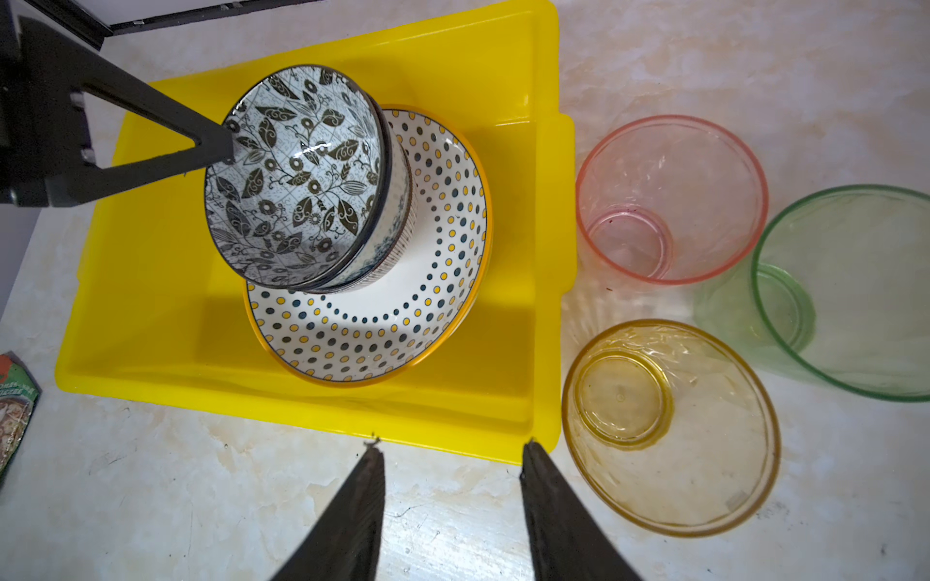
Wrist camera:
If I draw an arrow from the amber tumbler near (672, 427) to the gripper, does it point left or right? left
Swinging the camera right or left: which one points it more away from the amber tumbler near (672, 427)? left
